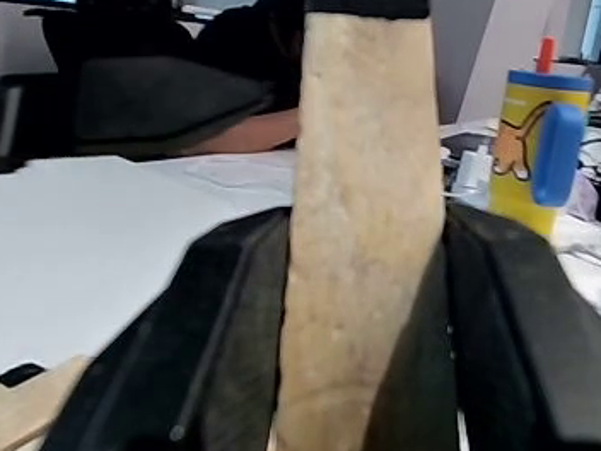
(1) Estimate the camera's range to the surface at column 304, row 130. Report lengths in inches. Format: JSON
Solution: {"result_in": 3.7}
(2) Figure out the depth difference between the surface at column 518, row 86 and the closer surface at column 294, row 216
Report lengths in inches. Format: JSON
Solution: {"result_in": 15.9}
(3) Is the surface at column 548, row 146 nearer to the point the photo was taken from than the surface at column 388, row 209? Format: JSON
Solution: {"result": false}
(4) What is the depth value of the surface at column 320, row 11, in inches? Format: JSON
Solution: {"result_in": 4.0}
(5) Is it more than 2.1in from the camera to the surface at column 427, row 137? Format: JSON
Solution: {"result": true}
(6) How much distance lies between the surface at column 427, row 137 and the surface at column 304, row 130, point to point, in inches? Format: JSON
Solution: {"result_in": 0.9}
